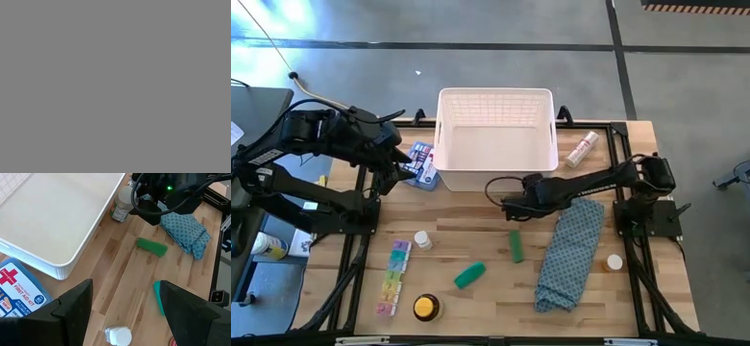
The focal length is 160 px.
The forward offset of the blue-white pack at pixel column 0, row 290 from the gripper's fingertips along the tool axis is 20cm.
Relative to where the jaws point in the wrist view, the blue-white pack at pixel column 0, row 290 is 12cm down.
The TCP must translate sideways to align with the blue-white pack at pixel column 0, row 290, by 26cm to the left.
